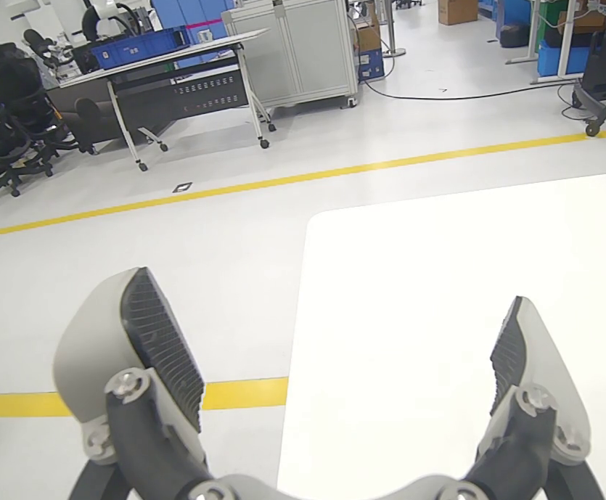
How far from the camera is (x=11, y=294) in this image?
2108mm

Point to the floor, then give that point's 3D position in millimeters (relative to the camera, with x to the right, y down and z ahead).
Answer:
(75, 276), at (-1296, 151, 2080)

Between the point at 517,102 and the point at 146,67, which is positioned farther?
the point at 146,67

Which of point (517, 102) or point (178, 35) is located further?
point (178, 35)

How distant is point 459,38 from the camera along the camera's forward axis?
4.128 meters

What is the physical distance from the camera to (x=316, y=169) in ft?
7.761

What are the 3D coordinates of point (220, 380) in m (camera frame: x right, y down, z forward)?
(-0.302, 0.474, 1.256)

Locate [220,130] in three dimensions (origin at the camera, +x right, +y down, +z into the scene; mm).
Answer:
(-758, -1101, 3400)

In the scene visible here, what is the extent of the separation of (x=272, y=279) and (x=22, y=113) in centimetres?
375.9

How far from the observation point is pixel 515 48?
3.433m

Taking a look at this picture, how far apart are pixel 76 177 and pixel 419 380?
3.876 meters

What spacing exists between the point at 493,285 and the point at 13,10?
5055mm

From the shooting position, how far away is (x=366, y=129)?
2.663m

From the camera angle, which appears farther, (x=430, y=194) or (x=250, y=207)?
(x=250, y=207)

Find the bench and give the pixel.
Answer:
(546,260)

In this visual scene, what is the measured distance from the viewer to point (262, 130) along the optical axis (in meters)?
3.176

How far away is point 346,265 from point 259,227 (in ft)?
5.220

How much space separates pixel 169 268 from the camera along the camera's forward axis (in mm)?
1895

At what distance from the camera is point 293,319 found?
1397 mm
